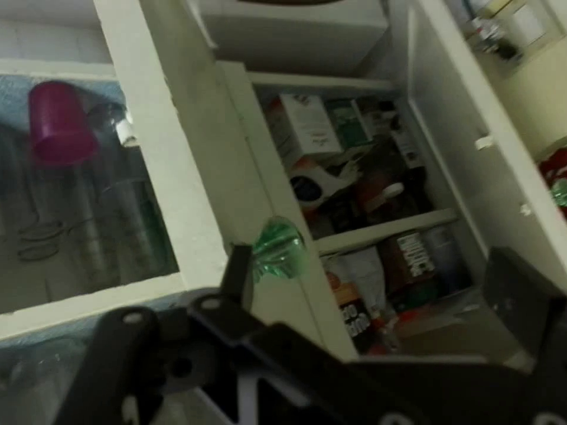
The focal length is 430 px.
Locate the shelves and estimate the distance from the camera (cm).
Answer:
(385, 230), 76.3 cm

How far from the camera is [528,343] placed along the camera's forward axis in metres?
0.131

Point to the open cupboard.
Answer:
(160,133)

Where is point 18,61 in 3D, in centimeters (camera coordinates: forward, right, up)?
(52.0, -31.7, 18.0)

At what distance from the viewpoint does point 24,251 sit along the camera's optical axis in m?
0.673

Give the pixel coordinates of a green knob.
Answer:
(277,251)

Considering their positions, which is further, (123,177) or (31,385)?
(123,177)

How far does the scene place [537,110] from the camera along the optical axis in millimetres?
750

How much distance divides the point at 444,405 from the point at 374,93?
3.004 ft

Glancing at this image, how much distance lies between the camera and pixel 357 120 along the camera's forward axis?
0.894 meters

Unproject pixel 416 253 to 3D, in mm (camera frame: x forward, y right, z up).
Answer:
(790, 243, -75)

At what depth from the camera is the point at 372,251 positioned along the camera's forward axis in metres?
0.774

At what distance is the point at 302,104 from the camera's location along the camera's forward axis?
2.707ft

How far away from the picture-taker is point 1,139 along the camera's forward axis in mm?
583

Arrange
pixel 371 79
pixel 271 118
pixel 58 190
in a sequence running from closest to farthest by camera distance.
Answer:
pixel 58 190
pixel 271 118
pixel 371 79

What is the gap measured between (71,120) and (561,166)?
0.739 metres

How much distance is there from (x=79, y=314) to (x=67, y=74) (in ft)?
0.996

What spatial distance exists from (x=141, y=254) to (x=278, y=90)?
0.384 meters

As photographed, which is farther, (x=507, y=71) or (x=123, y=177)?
(x=507, y=71)

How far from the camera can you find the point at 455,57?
0.510m

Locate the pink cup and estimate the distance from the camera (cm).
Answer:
(60, 125), 51.6 cm
